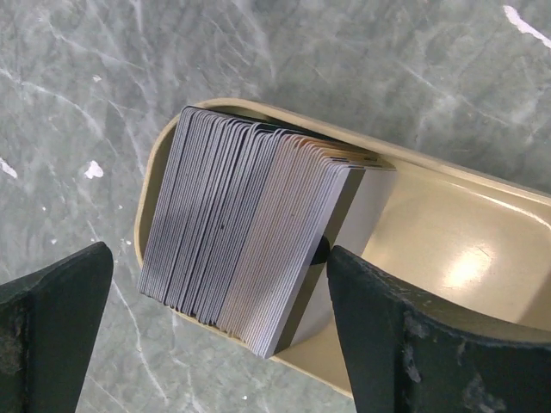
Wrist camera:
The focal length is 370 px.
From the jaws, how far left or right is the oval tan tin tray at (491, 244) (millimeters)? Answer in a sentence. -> The TCP must translate sideways to align with the oval tan tin tray at (491, 244), by 120 mm right.
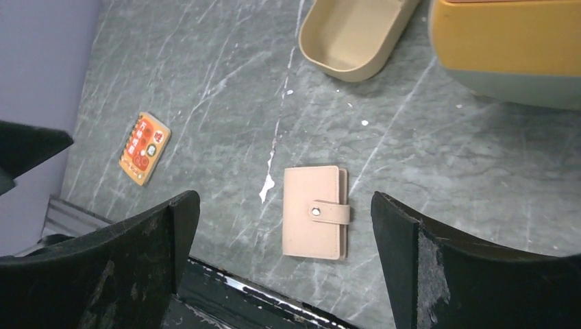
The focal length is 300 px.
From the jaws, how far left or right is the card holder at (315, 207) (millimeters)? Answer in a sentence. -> The TCP must translate sideways to align with the card holder at (315, 207), by 28 mm right.
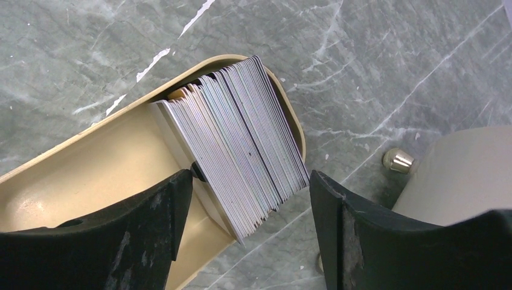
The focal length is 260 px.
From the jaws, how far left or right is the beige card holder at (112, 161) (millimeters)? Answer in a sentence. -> The TCP must translate sideways to align with the beige card holder at (112, 161), by 88 mm left.
